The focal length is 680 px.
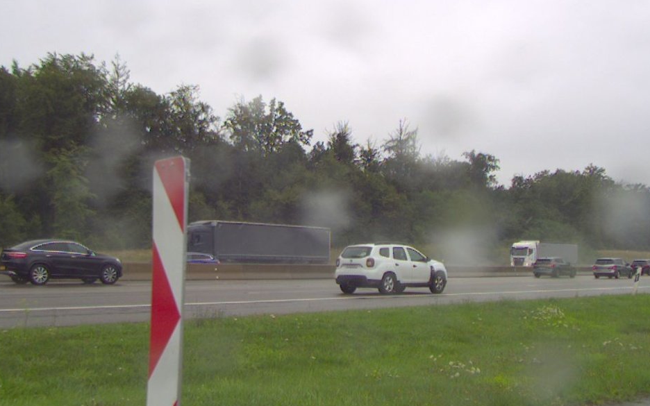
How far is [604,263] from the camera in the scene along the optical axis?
55.1 m

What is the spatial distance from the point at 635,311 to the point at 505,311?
4.93m

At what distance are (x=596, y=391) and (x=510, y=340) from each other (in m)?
4.61

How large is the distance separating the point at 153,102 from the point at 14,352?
6395 millimetres

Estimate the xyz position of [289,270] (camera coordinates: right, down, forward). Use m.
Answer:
(-2.02, 3.71, 38.77)

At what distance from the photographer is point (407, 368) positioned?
8.71 meters

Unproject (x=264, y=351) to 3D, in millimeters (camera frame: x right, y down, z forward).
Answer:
(-827, 1938, 9107)

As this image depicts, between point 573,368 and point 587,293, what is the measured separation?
1335 cm

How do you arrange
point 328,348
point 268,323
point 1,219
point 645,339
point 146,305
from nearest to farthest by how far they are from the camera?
point 146,305 < point 328,348 < point 268,323 < point 645,339 < point 1,219

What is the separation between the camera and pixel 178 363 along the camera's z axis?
8144mm

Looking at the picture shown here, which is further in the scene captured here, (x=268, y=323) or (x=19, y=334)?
(x=268, y=323)

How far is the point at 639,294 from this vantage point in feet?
71.9

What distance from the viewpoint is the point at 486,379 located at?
761cm

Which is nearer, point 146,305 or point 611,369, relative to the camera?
point 146,305

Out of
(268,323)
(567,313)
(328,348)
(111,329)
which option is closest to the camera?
(111,329)

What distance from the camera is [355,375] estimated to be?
25.7ft

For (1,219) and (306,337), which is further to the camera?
(1,219)

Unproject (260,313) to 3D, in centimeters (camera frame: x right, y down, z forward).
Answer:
(-111, 180, 1141)

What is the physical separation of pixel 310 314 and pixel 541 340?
3825 mm

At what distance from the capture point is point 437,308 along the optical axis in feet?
46.2

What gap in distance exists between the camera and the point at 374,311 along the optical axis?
43.1 feet

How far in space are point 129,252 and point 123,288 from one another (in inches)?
4.7

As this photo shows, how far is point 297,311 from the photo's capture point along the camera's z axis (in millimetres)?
12033
